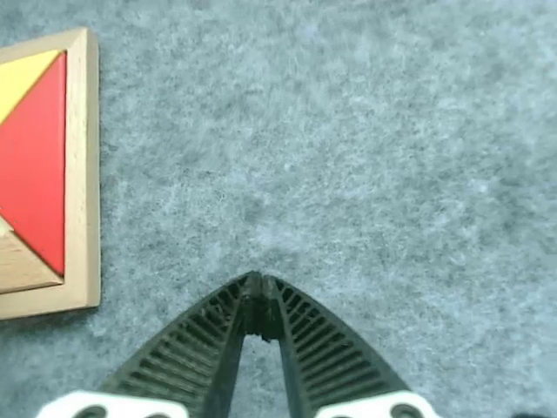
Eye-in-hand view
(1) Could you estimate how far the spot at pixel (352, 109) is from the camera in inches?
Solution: 5.9 inches
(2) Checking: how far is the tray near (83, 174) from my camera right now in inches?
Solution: 6.1 inches
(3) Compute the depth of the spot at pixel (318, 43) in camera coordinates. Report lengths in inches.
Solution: 6.2 inches
